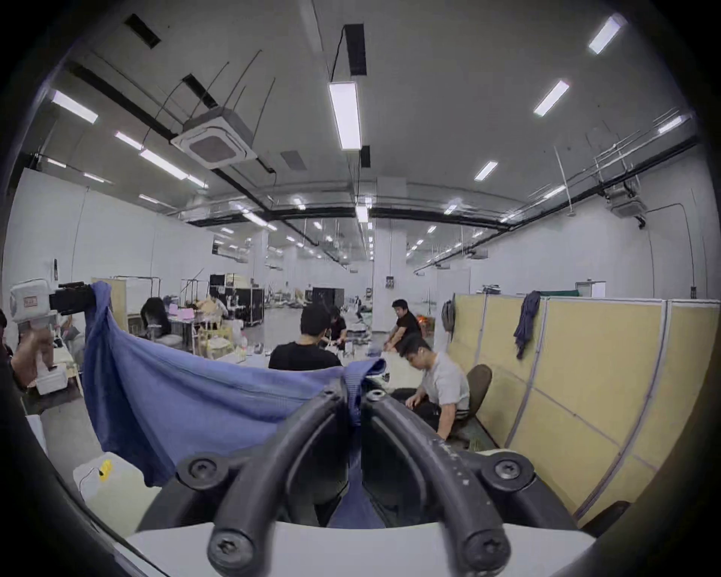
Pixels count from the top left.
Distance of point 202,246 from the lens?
About 534.6 cm from the camera.
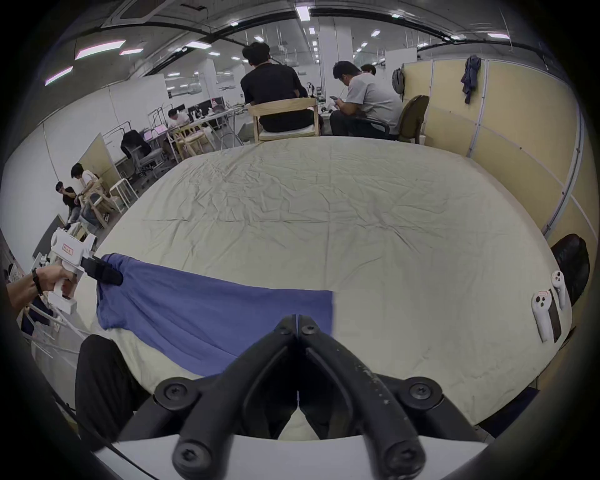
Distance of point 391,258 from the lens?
About 30.6 cm from the camera.
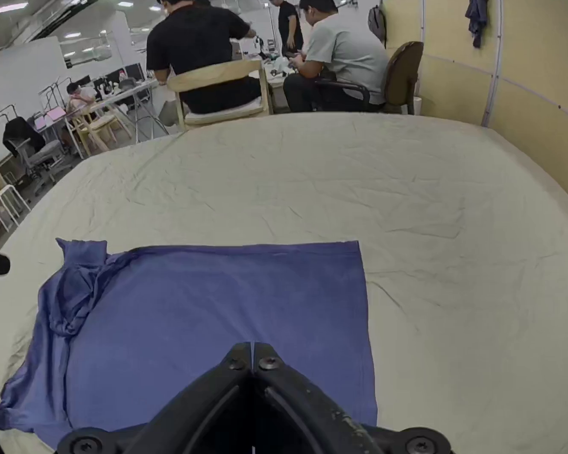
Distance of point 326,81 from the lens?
About 113.1 cm from the camera.
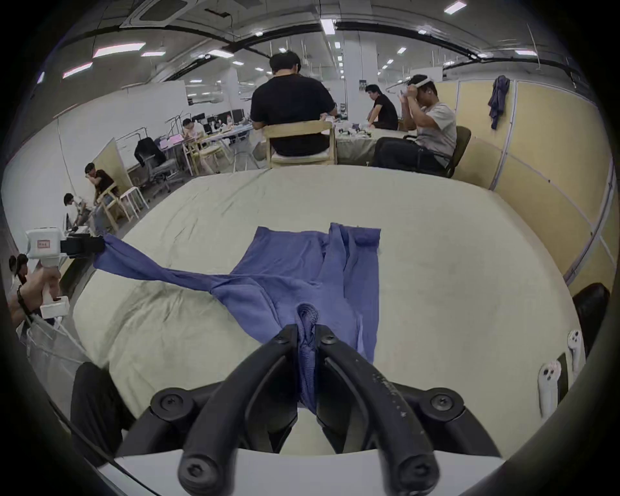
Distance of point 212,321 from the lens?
About 31.2 cm from the camera.
